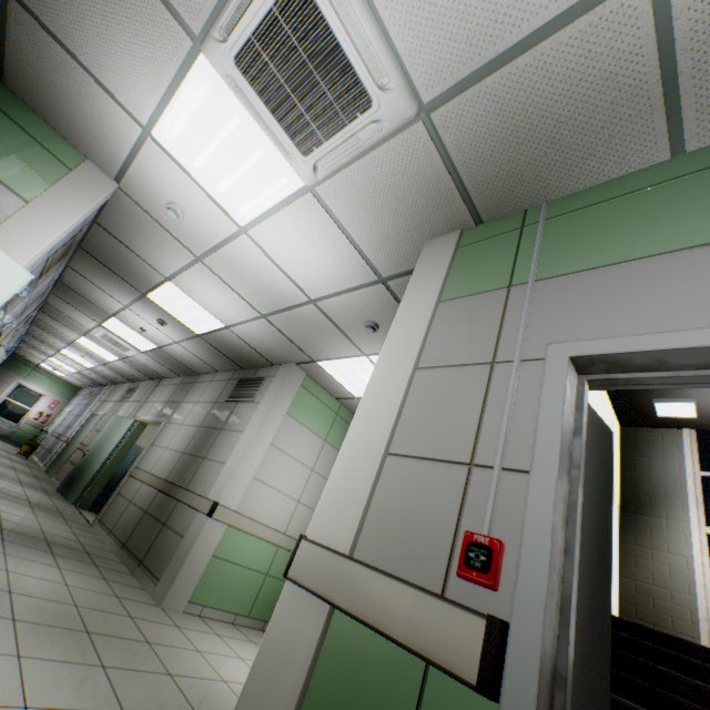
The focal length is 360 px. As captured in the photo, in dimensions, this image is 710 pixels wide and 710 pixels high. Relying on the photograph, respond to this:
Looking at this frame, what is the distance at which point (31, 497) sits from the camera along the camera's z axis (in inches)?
257

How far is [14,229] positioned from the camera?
115 inches

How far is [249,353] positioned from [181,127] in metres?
3.58

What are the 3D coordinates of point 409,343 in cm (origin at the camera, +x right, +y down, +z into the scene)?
(32, -7, 207)

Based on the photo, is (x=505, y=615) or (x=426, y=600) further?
(x=426, y=600)

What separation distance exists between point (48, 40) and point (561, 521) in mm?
4155

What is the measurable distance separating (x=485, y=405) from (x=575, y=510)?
1.61ft

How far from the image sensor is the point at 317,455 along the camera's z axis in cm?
567

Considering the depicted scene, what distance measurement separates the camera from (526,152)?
77.1 inches

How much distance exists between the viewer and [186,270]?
436cm

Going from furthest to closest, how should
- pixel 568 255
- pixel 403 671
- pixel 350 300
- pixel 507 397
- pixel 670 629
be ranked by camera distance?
pixel 670 629, pixel 350 300, pixel 568 255, pixel 507 397, pixel 403 671

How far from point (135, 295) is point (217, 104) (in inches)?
162

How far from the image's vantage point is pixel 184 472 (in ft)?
18.0

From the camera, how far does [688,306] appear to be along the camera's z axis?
1275 mm

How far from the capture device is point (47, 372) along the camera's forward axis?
54.7 ft

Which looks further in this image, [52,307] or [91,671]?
[52,307]

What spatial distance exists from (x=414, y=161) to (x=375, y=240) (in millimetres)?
729

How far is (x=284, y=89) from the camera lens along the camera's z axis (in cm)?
210

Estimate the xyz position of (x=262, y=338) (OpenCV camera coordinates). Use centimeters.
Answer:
(-135, -23, 516)

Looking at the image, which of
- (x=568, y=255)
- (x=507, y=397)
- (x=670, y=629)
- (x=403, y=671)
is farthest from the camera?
(x=670, y=629)

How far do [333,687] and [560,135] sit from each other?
8.61 feet

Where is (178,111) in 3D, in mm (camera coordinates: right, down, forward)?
(-1278, -1759, 2564)

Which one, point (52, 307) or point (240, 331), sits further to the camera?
point (52, 307)
